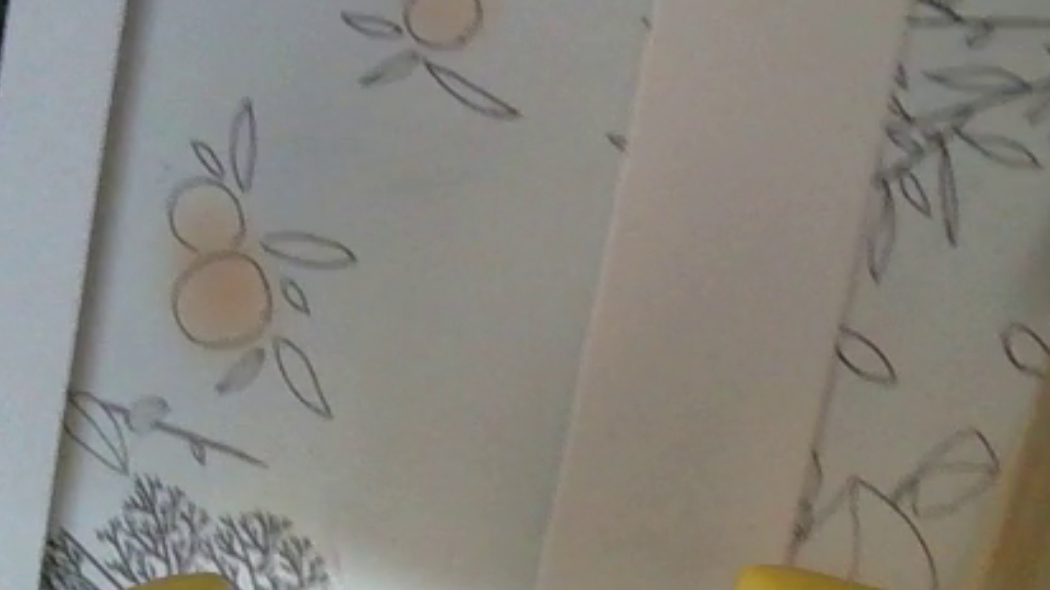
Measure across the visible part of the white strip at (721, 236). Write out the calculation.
True size ≈ 2.5 cm
Edge pixels: (614, 215), (856, 263)
Apparent size = sqrt((856 - 614)^2 + (263 - 215)^2) = 247 px
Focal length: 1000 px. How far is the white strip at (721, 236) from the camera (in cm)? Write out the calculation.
Distance from the camera = focal length * true size / apparent size = 1000 * 2.5 / 247 = 10.1 cm
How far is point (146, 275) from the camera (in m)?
0.12
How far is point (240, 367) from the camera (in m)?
0.12
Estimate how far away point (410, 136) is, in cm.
11.1
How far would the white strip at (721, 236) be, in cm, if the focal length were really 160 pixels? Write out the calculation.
Distance from the camera = focal length * true size / apparent size = 160 * 2.5 / 247 = 1.6 cm
